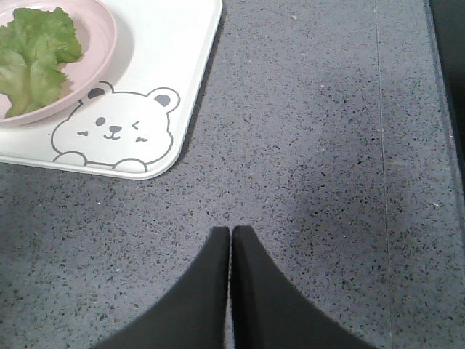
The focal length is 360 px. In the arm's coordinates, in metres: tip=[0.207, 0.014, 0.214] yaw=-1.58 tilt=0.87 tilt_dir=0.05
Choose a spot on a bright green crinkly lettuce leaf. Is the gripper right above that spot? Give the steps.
Bright green crinkly lettuce leaf: at (39, 40)
Where the gripper would land: (241, 310)
Error right in the image ≈ -0.211 m
Error up in the image ≈ 0.262 m
Image right, in the arm's axes = (cos(yaw), sin(yaw)) = (cos(-1.58), sin(-1.58)) = (-0.009, -1.000)
Image up, in the arm's axes = (-sin(yaw), cos(yaw)) = (1.000, -0.009)
Move = error right × image right + error up × image up = -0.211 × (-0.009, -1.000) + 0.262 × (1.000, -0.009) = (0.264, 0.209) m
Goal = tip + move = (0.207, 0.014) + (0.264, 0.209) = (0.471, 0.223) m
Length of the move = √(0.264² + 0.209²) = 0.337 m
Lined up (within 0.02 m)? 0.337 ≥ 0.02, so no
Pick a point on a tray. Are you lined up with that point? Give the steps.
Tray: at (123, 131)
Where the gripper would land: (241, 310)
Error right in the image ≈ -0.110 m
Error up in the image ≈ 0.157 m
Image right, in the arm's axes = (cos(yaw), sin(yaw)) = (cos(-1.58), sin(-1.58)) = (-0.009, -1.000)
Image up, in the arm's axes = (-sin(yaw), cos(yaw)) = (1.000, -0.009)
Move = error right × image right + error up × image up = -0.110 × (-0.009, -1.000) + 0.157 × (1.000, -0.009) = (0.158, 0.109) m
Goal = tip + move = (0.207, 0.014) + (0.158, 0.109) = (0.365, 0.123) m
Length of the move = √(0.158² + 0.109²) = 0.192 m
Lined up (within 0.02 m)? 0.192 ≥ 0.02, so no
